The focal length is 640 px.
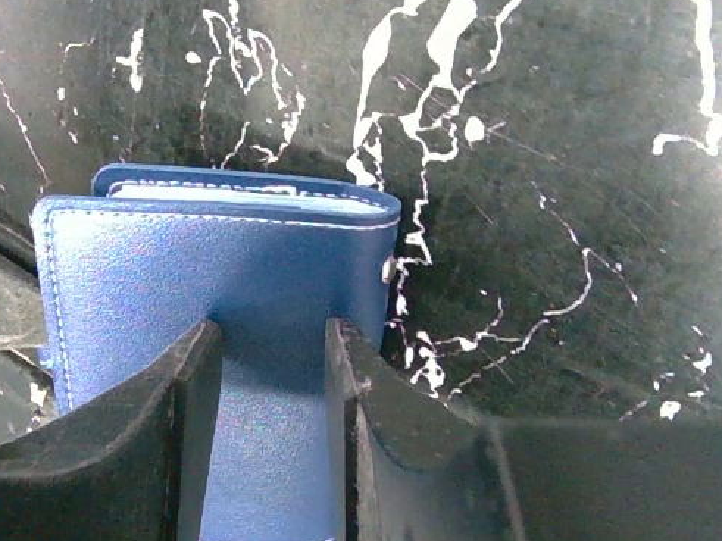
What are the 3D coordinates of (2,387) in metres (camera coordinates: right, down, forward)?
(-0.154, 0.050, 0.260)

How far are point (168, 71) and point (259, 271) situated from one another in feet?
0.201

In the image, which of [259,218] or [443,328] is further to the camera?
[443,328]

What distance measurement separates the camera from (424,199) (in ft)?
0.480

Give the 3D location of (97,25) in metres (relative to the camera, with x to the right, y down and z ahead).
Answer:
(-0.071, -0.066, 0.163)

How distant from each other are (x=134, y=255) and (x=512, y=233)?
82mm

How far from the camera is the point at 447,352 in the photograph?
0.525 ft

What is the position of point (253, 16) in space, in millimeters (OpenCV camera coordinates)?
(-25, -59, 145)

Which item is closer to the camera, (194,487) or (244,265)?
(194,487)

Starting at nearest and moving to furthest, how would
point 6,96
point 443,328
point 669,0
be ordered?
point 669,0
point 443,328
point 6,96

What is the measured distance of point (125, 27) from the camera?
160 millimetres

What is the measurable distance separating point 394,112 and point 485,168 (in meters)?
0.023

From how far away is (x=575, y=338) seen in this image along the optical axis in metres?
0.145

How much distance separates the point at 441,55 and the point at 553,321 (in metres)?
0.063

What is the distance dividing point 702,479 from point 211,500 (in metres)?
0.153

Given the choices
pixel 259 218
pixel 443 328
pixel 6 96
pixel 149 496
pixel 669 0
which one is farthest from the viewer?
pixel 6 96

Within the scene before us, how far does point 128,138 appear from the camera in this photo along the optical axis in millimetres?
174

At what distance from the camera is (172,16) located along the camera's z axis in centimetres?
15.3

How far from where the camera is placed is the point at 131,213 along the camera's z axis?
130 millimetres

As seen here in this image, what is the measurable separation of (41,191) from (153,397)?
0.135 metres

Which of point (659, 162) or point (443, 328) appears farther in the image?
point (443, 328)

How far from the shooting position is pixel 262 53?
0.148 meters

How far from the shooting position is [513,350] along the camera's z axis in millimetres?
153
